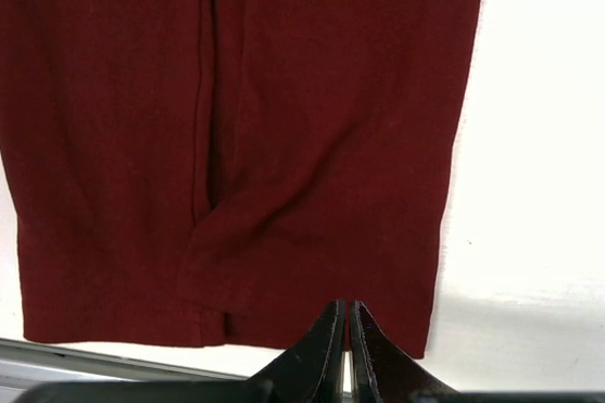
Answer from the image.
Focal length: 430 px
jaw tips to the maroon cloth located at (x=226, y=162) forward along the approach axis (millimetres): 94
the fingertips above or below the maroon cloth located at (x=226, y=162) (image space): below
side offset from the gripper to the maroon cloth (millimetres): left 61
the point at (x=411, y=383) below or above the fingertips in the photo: below
